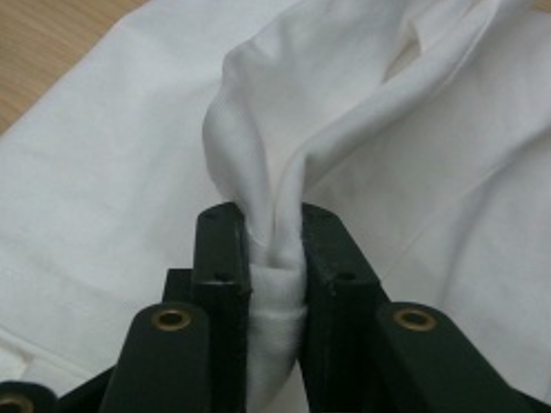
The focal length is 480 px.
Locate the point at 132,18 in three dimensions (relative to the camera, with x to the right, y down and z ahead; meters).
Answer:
(-0.059, -0.078, 0.195)

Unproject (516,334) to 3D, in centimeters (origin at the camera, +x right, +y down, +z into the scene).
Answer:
(7.0, 3.8, 15.0)

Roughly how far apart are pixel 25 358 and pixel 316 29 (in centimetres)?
13.2

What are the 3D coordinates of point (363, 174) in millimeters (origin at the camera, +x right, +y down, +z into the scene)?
(27, -10, 153)

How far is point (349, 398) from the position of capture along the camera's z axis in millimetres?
78

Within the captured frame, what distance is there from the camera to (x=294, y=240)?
3.66 inches

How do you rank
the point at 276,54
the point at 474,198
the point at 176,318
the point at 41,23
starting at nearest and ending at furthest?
1. the point at 176,318
2. the point at 276,54
3. the point at 474,198
4. the point at 41,23

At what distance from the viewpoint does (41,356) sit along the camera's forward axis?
5.20 inches

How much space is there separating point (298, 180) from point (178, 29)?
0.378ft

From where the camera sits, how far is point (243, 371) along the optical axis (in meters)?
0.077

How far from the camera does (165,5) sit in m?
0.199

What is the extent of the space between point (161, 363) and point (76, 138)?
0.132 meters

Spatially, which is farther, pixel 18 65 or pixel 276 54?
pixel 18 65

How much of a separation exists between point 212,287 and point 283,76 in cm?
8.7

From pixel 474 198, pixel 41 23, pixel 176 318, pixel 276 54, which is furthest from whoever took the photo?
pixel 41 23

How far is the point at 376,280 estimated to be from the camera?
0.252 feet

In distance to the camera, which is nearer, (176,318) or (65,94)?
(176,318)

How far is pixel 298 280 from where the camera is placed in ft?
0.282

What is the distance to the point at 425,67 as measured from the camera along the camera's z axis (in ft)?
0.444

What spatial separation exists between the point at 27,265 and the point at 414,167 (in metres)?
0.127

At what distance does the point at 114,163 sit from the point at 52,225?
3.0 centimetres

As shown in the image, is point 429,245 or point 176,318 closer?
point 176,318

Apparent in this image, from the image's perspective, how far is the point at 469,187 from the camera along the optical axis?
0.165 metres
